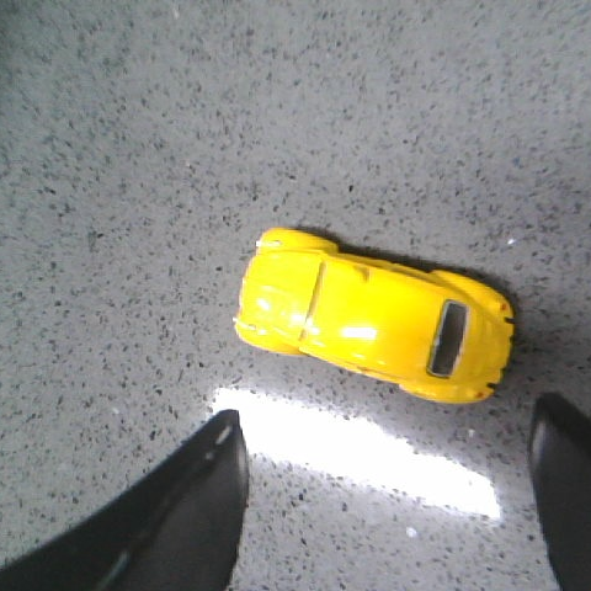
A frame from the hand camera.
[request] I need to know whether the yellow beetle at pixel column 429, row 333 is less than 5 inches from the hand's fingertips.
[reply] yes
